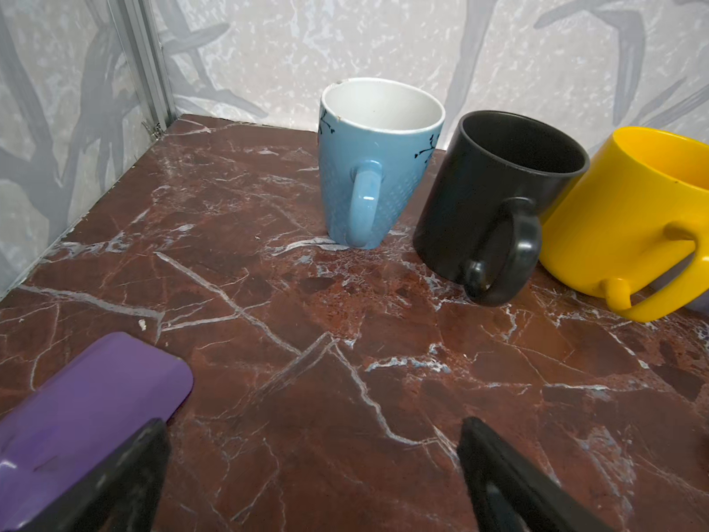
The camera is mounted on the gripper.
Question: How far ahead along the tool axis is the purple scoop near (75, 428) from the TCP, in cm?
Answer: 3.2

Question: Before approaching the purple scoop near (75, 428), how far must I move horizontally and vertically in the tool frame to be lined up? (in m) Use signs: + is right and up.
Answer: [-0.110, -0.038]

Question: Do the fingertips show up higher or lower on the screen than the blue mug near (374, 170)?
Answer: lower

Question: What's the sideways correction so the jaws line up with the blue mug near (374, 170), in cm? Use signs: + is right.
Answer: +3.7

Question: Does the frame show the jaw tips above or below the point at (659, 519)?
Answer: above

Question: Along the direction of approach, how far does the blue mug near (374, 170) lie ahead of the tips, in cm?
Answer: 11.6

